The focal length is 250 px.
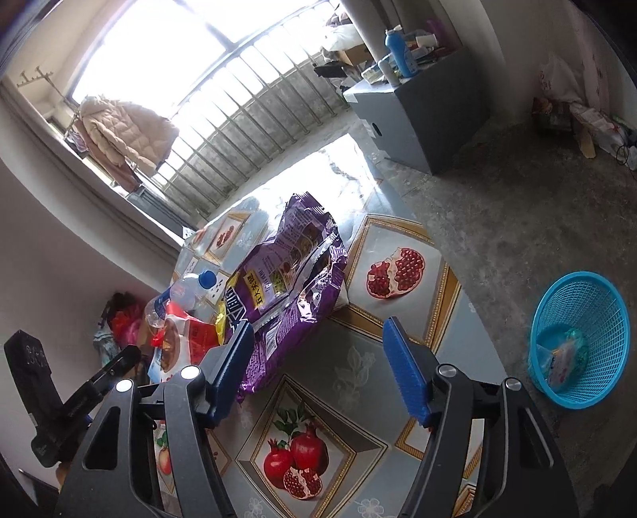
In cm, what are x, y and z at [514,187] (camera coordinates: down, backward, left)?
(-26.9, -62.8, -70.2)

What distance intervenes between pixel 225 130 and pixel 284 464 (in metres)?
2.330

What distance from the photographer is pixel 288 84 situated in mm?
1679

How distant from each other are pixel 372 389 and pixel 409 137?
91.6cm

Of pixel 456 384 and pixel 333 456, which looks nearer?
pixel 456 384

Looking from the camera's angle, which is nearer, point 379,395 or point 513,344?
point 379,395

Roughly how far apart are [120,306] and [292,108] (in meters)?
2.018

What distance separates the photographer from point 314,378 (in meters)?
0.218

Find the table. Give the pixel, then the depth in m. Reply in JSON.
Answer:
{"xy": [358, 378], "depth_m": 0.194}

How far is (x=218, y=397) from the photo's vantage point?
0.067 m

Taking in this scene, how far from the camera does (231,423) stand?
0.791 ft

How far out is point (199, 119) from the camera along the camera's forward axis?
5.685 ft

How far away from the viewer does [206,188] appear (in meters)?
2.239

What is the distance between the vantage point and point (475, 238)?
65.6 cm

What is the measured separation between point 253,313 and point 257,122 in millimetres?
2134

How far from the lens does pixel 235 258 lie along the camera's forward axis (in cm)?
43.9

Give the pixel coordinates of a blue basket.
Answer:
[581, 339]

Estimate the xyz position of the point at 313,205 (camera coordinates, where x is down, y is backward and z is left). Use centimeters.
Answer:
(-5.6, -23.3, 0.2)

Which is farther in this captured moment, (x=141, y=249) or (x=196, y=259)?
(x=141, y=249)

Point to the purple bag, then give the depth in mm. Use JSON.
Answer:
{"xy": [286, 279], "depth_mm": 250}
